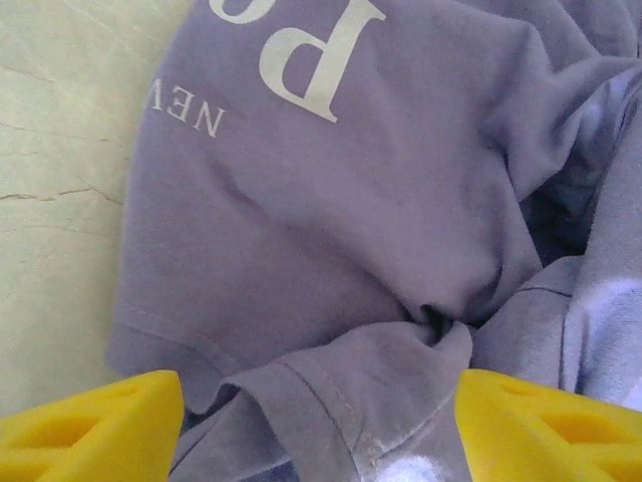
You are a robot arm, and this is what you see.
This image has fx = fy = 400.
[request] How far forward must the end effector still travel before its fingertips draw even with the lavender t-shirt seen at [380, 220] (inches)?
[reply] 3 inches.
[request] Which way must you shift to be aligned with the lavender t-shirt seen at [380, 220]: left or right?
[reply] Right.
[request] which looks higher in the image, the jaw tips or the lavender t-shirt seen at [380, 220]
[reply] The lavender t-shirt seen at [380, 220].
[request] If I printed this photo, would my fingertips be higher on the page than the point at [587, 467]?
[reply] Yes.
